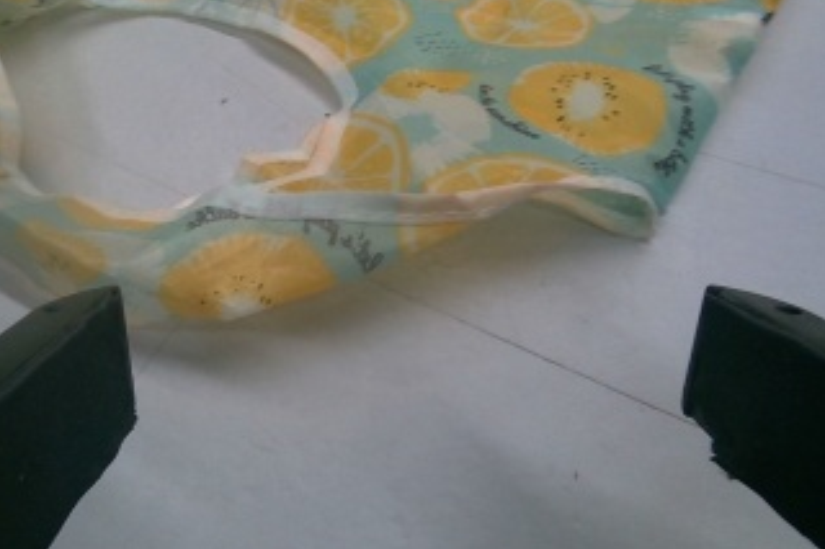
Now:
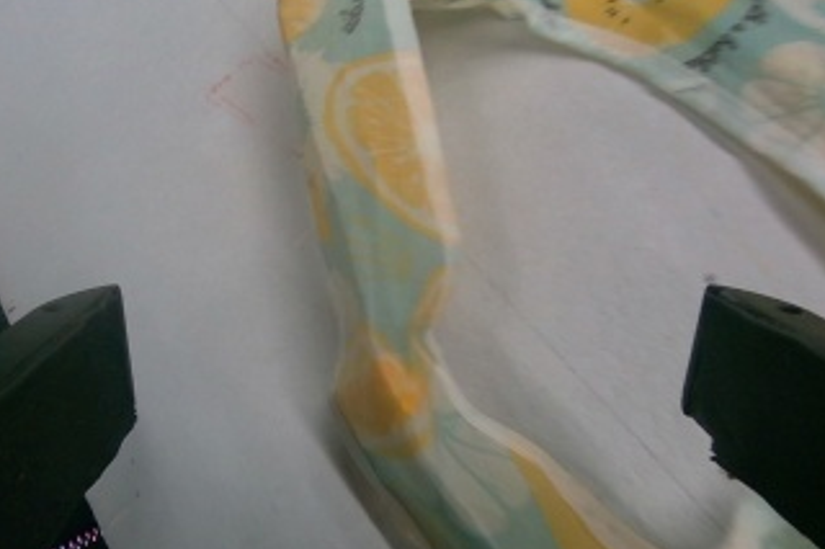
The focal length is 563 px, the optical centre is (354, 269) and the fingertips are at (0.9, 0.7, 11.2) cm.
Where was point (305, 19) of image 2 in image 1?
out of view
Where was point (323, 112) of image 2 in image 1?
out of view
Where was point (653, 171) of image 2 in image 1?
[188, 59]
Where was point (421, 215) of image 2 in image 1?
out of view
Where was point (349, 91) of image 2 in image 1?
out of view
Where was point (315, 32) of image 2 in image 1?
out of view
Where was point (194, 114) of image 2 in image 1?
out of view
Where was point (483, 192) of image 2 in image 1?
[77, 105]
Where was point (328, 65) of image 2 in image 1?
out of view
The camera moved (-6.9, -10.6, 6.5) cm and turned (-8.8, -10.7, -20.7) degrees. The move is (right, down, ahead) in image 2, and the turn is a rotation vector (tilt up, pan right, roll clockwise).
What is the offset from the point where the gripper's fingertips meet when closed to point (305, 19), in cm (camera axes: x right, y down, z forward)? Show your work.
Same point in image 1: out of view, so can't triangulate
Depth by eye ~ 13.9 cm
Right of the camera = (x - centre x) * depth / focal length = (305 - 354) * 13.9 / 563 = -1.2 cm
Down from the camera = (y - centre y) * depth / focal length = (19 - 269) * 13.9 / 563 = -6.2 cm
From the fingertips = (right, down, depth) - fingertips = (-1.2, -6.2, 13.9) - (0.9, 0.7, 11.2) = (-2.1, -6.9, 2.7) cm
Between the fingers? no
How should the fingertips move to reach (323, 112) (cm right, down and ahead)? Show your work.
Same point in image 1: out of view, so can't triangulate
Depth by eye ~ 12.6 cm
Right of the camera = (x - centre x) * depth / focal length = (323 - 354) * 12.6 / 563 = -0.7 cm
Down from the camera = (y - centre y) * depth / focal length = (112 - 269) * 12.6 / 563 = -3.5 cm
From the fingertips = (right, down, depth) - fingertips = (-0.7, -3.5, 12.6) - (0.9, 0.7, 11.2) = (-1.6, -4.2, 1.4) cm
Between the fingers? no
